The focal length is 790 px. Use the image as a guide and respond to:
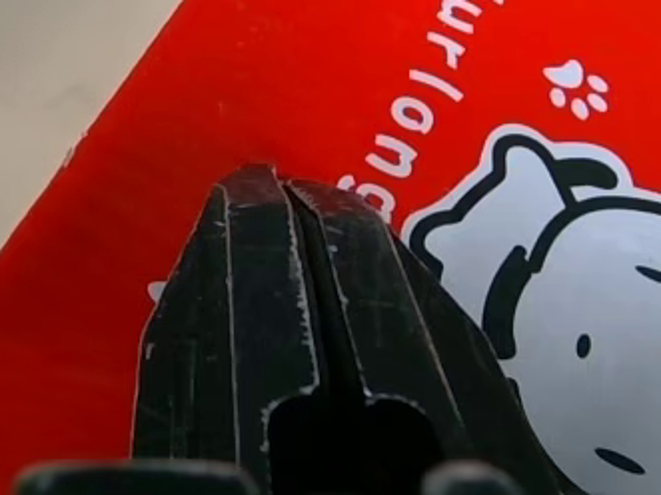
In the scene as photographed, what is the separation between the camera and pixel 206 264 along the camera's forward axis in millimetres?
74

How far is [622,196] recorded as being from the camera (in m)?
0.120

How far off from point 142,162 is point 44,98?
0.085 meters

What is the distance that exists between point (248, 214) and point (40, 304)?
1.32 inches

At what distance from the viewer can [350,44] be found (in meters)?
0.121

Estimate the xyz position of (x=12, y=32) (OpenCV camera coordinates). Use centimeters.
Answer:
(-7.8, -5.3, 18.3)

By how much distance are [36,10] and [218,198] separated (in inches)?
5.12

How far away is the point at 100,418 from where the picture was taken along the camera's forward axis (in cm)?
9.2

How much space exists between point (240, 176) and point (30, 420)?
0.038m

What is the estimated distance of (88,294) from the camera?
0.098m

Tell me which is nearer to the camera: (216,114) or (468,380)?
(468,380)

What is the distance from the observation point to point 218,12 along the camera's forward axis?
119 millimetres

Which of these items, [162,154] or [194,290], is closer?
[194,290]

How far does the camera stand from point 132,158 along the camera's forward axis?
10.6cm

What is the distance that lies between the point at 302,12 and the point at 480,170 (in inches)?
1.44

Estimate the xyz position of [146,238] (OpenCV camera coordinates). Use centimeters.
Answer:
(-2.4, -0.1, 10.2)

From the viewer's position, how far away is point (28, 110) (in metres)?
0.174

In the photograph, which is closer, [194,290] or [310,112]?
[194,290]

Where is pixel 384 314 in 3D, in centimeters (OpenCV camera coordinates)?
(0.4, 0.6, 6.9)

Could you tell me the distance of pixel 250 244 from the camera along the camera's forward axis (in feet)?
0.244
